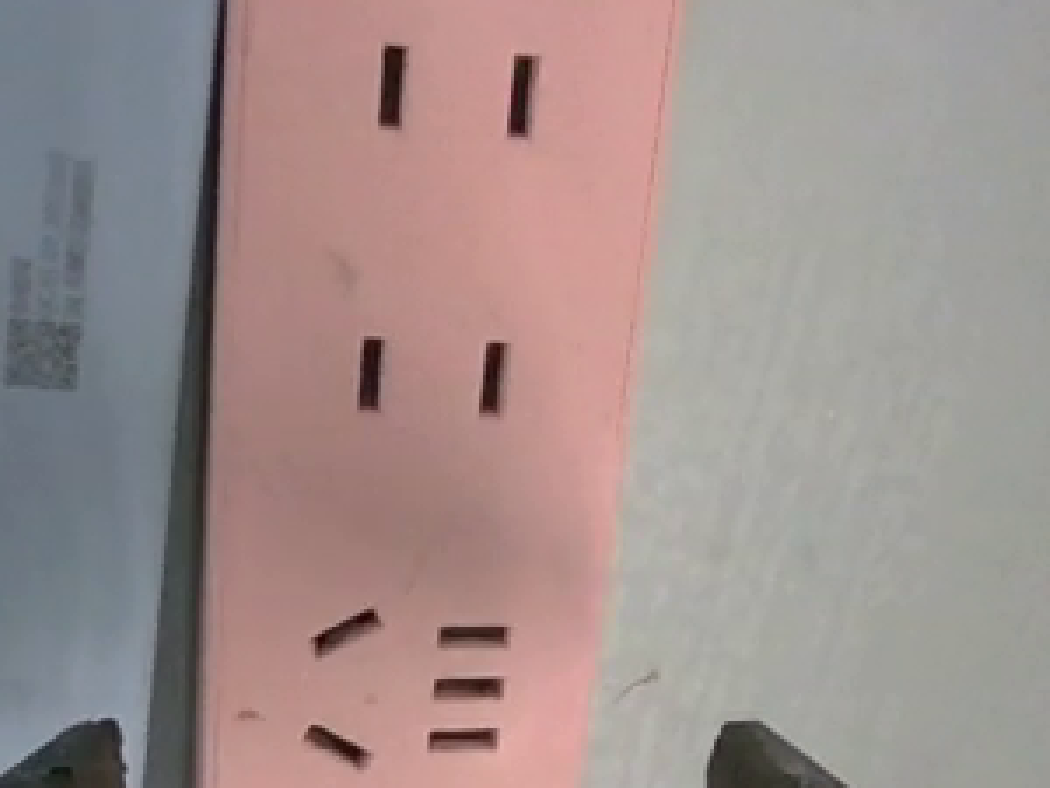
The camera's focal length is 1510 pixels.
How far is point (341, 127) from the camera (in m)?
0.142
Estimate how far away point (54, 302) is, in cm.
14.3
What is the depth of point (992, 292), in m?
0.196
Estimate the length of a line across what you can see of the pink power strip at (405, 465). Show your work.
True size: about 4.3 cm
Edge pixels: (211, 457), (620, 475)
Size in the image = sqrt((620 - 211)^2 + (475 - 457)^2) = 409 px
